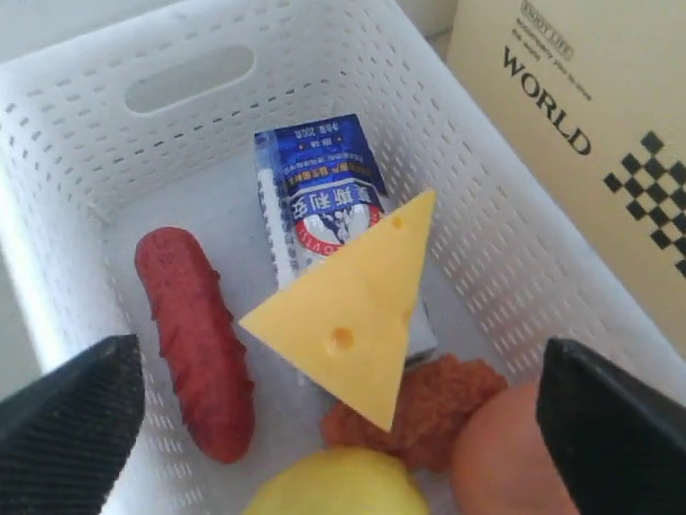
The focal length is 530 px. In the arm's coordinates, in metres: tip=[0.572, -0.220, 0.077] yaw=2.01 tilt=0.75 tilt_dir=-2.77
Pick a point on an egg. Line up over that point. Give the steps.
Egg: at (506, 474)
Where the gripper would land: (341, 387)
Error right in the image ≈ 0.052 m
Error up in the image ≈ -0.022 m
Image right, in the arm's axes = (cos(yaw), sin(yaw)) = (cos(2.01), sin(2.01)) = (-0.425, 0.905)
Image up, in the arm's axes = (-sin(yaw), cos(yaw)) = (-0.905, -0.425)
Move = error right × image right + error up × image up = 0.052 × (-0.425, 0.905) + (-0.022) × (-0.905, -0.425) = (-0.002, 0.056) m
Goal = tip + move = (0.572, -0.220) + (-0.002, 0.056) = (0.570, -0.164) m
Distance to move = √((-0.002)² + 0.056²) = 0.056 m
Already lined up (within 0.02 m)? 0.056 ≥ 0.02, so no
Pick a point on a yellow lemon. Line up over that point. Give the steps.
Yellow lemon: at (344, 480)
Where the gripper would land: (341, 387)
Error right in the image ≈ 0.002 m
Error up in the image ≈ -0.023 m
Image right, in the arm's axes = (cos(yaw), sin(yaw)) = (cos(2.01), sin(2.01)) = (-0.425, 0.905)
Image up, in the arm's axes = (-sin(yaw), cos(yaw)) = (-0.905, -0.425)
Move = error right × image right + error up × image up = 0.002 × (-0.425, 0.905) + (-0.023) × (-0.905, -0.425) = (0.020, 0.012) m
Goal = tip + move = (0.572, -0.220) + (0.020, 0.012) = (0.592, -0.208) m
Distance to move = √(0.020² + 0.012²) = 0.023 m
Already lined up (within 0.02 m)? 0.023 ≥ 0.02, so no
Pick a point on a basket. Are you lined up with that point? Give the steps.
Basket: at (130, 120)
Where the gripper would land: (341, 387)
Error right in the image ≈ -0.081 m
Error up in the image ≈ 0.104 m
Image right, in the arm's axes = (cos(yaw), sin(yaw)) = (cos(2.01), sin(2.01)) = (-0.425, 0.905)
Image up, in the arm's axes = (-sin(yaw), cos(yaw)) = (-0.905, -0.425)
Move = error right × image right + error up × image up = -0.081 × (-0.425, 0.905) + 0.104 × (-0.905, -0.425) = (-0.060, -0.118) m
Goal = tip + move = (0.572, -0.220) + (-0.060, -0.118) = (0.512, -0.338) m
Distance to move = √((-0.060)² + (-0.118)²) = 0.132 m
Lined up (within 0.02 m)? 0.132 ≥ 0.02, so no
